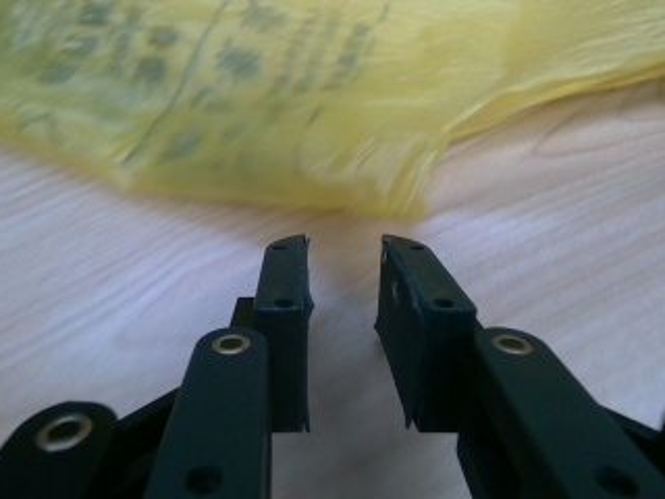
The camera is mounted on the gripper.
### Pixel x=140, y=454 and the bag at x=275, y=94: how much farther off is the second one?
roughly 8.3cm

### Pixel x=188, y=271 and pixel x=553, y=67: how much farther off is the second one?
roughly 2.8cm

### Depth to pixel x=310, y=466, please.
roughly 10.2cm

